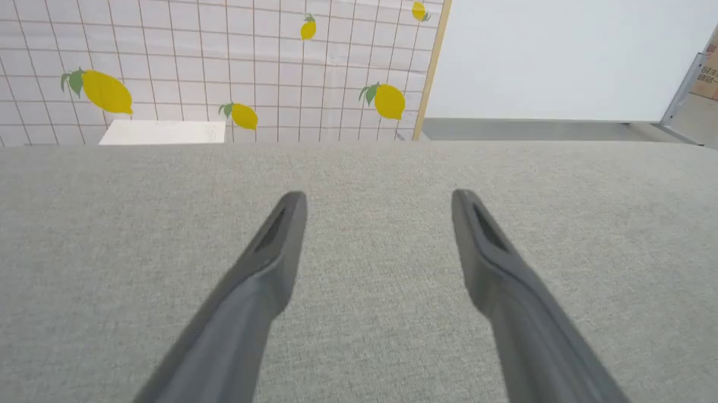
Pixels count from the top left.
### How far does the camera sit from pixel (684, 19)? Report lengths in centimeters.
115.9 centimeters.

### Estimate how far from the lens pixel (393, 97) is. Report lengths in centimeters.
87.9 centimeters.

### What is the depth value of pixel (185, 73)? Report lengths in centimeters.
73.3 centimeters.

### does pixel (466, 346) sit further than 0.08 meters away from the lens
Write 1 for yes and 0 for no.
1

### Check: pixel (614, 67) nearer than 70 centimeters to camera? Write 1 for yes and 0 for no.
0

